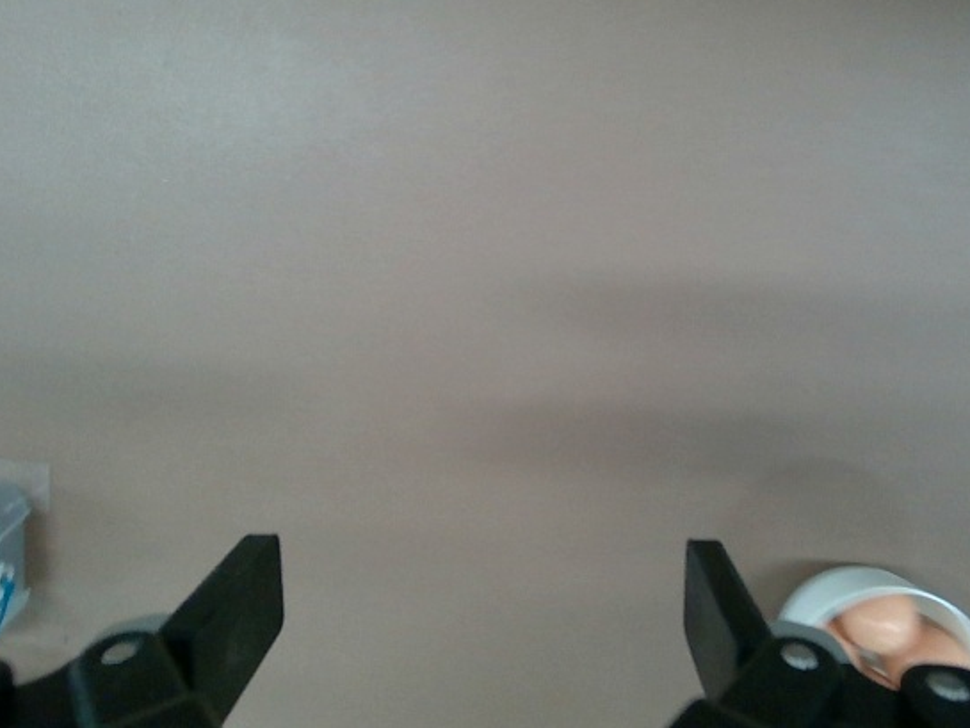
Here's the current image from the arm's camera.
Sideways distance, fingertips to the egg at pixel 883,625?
216 mm to the right
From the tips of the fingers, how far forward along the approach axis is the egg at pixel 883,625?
Roughly 215 mm
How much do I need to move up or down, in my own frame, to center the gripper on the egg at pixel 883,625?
154 mm down
